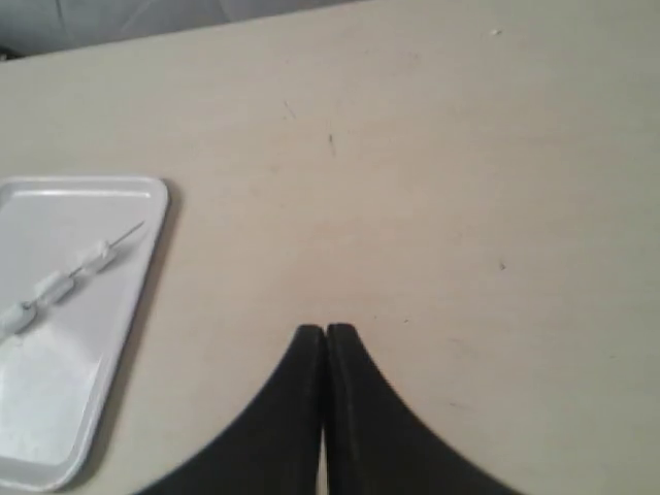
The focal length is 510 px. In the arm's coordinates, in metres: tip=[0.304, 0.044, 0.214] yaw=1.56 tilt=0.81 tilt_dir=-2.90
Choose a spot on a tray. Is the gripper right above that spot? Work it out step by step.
Tray: at (103, 361)
Going straight down, the gripper lands at: (408, 421)
Error right in the image ≈ -0.227 m
Error up in the image ≈ 0.042 m
Image right, in the arm's axes = (cos(yaw), sin(yaw)) = (cos(1.56), sin(1.56)) = (0.011, 1.000)
Image up, in the arm's axes = (-sin(yaw), cos(yaw)) = (-1.000, 0.011)
Move = error right * image right + error up * image up = -0.227 * (0.011, 1.000) + 0.042 * (-1.000, 0.011) = (-0.044, -0.227) m
New position = tip + move = (0.304, 0.044) + (-0.044, -0.227) = (0.260, -0.183) m
Length of the move = sqrt((-0.044)^2 + (-0.227)^2) = 0.231 m
Lined up (within 0.02 m)? 0.231 >= 0.02, so no
